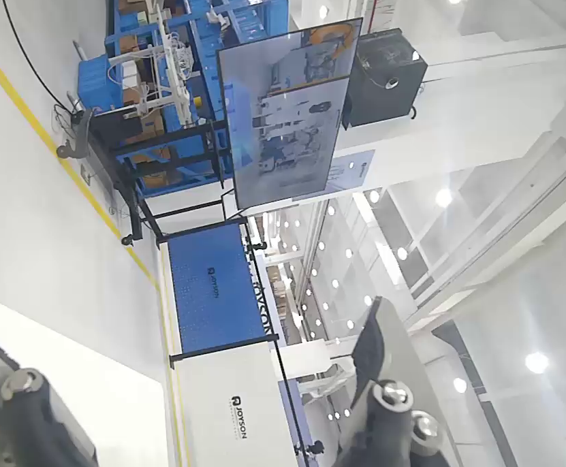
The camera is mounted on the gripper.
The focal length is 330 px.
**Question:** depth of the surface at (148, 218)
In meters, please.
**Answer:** 3.23

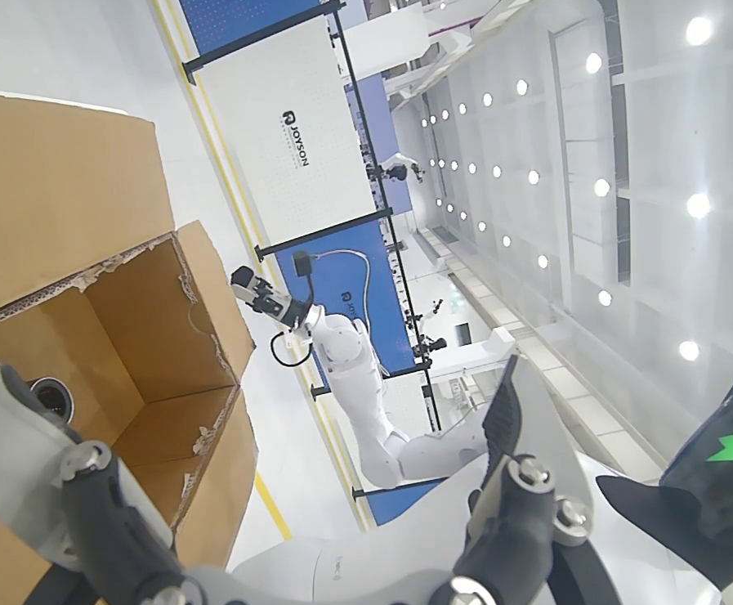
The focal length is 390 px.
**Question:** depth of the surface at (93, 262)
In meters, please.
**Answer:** 0.29

